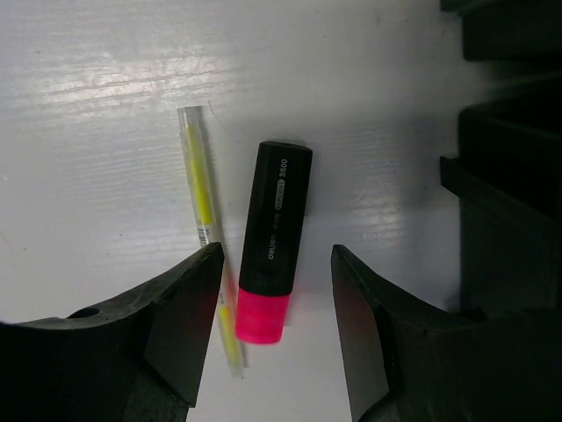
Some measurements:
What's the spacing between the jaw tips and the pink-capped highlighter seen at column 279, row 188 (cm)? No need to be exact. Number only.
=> 3
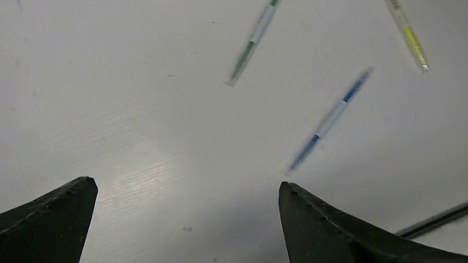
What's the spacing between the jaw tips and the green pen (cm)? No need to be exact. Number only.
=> 29
